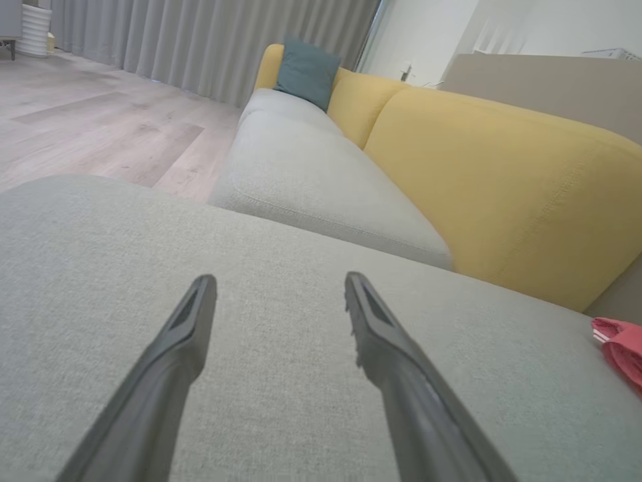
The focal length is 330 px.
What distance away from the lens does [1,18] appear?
186.1cm

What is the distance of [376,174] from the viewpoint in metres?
1.11

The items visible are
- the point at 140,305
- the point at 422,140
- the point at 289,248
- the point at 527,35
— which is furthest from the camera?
the point at 527,35

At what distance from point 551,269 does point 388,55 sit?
248.9 centimetres

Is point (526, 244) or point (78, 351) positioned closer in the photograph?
point (78, 351)

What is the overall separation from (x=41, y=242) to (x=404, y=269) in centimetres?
43.9

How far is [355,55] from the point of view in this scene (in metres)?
3.48

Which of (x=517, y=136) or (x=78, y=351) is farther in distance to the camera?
(x=517, y=136)

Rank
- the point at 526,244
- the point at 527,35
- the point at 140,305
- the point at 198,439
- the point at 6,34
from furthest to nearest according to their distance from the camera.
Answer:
the point at 6,34 > the point at 527,35 > the point at 526,244 > the point at 140,305 > the point at 198,439

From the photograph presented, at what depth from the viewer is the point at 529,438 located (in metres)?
0.28

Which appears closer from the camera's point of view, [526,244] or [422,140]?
[526,244]

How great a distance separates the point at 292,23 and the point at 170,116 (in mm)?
1799

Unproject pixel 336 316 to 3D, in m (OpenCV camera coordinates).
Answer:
(0.015, 0.075, 0.324)

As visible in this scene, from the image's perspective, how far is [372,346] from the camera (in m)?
0.08

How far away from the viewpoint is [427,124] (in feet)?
3.88

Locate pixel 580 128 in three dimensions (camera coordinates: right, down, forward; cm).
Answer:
(52.0, -22.6, 71.4)

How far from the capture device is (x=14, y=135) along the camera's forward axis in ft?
3.85

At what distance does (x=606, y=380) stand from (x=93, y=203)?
25.98 inches

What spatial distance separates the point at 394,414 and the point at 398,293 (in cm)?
34.5

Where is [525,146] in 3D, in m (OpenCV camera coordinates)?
(0.442, -0.204, 0.770)

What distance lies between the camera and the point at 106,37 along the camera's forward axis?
9.860 feet

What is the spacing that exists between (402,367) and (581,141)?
80.6cm

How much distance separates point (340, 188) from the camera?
782 millimetres
